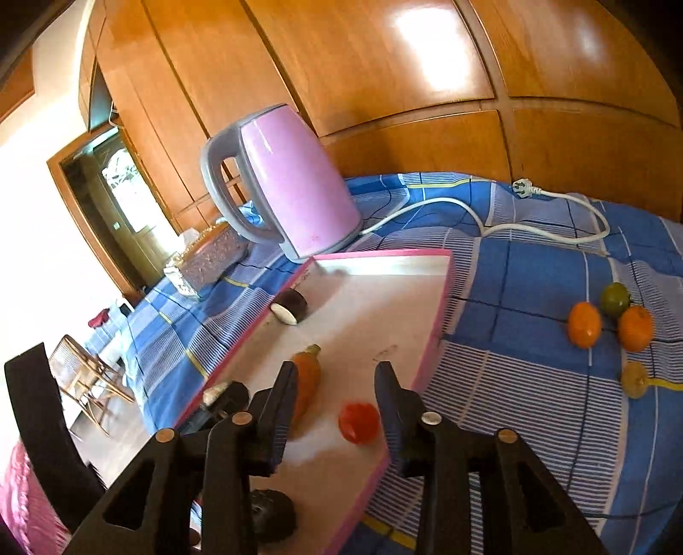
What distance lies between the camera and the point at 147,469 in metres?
0.047

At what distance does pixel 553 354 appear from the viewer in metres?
0.151

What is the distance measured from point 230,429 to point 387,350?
0.169m

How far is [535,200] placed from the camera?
29.0 cm

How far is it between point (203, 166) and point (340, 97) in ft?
0.983

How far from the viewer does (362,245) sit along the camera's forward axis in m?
0.369

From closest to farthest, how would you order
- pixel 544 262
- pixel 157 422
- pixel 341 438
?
pixel 341 438
pixel 544 262
pixel 157 422

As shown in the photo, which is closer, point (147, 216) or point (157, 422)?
point (157, 422)

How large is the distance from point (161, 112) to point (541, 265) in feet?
3.920

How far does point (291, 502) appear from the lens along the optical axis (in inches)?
5.29

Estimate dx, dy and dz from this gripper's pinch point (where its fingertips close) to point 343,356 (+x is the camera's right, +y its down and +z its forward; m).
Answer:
(0.006, 0.017, 0.105)

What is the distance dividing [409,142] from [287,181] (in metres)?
0.242

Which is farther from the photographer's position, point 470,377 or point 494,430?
point 470,377

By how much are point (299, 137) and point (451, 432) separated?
0.371 m

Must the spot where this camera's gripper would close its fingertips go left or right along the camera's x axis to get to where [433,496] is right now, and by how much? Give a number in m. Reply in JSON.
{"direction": "right", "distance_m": 0.022}

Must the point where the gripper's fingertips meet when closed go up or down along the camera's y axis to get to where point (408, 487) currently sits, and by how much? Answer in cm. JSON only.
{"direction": "down", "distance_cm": 8.3}

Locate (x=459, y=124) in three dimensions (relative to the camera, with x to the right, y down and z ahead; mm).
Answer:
(203, -284, 326)

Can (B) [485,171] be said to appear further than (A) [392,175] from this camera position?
No

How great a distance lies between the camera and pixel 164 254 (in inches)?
139.26

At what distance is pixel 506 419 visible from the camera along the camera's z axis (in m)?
0.136

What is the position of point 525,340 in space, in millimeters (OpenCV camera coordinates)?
(156, 36, 173)

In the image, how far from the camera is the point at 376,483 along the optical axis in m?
0.132

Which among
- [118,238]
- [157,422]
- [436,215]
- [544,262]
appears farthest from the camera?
[118,238]

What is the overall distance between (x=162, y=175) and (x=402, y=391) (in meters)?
1.408

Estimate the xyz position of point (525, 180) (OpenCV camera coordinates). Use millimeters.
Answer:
(305, -189, 310)

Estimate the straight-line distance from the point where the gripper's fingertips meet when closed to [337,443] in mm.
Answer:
81

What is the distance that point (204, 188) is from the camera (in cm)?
87.1
